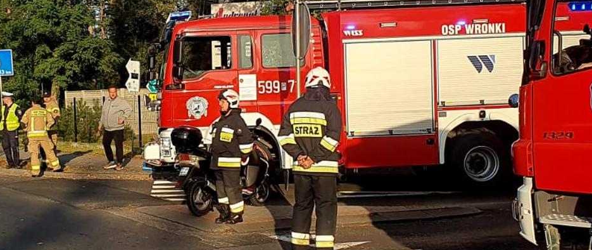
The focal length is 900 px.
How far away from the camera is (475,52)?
13854mm

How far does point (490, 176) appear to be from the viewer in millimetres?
13989

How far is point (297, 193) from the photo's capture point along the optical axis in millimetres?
8531

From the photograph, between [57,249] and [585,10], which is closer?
[585,10]

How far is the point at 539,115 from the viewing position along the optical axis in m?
6.73

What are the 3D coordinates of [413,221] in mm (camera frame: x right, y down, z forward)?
(1437, 1191, 11561)

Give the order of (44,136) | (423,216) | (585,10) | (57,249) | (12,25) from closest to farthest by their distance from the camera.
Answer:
(585,10) < (57,249) < (423,216) < (44,136) < (12,25)

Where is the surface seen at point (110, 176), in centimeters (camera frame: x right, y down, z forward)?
(-368, 102, 1764)

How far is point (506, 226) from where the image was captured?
10932 millimetres

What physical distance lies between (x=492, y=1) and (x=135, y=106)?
55.7 ft

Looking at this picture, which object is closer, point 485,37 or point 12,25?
point 485,37

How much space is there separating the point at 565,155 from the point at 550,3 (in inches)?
42.2

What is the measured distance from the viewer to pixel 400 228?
11.0 meters

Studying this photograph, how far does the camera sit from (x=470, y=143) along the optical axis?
1387 cm

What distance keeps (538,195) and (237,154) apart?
4729mm

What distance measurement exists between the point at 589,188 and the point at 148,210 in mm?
7343

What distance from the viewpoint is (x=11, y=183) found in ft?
55.2

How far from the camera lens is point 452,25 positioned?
1385cm

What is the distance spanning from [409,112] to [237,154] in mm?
3835

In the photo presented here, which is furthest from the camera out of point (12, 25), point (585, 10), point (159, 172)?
point (12, 25)

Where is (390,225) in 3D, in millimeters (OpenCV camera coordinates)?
(1135, 1217, 11255)

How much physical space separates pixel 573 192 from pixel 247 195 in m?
6.38
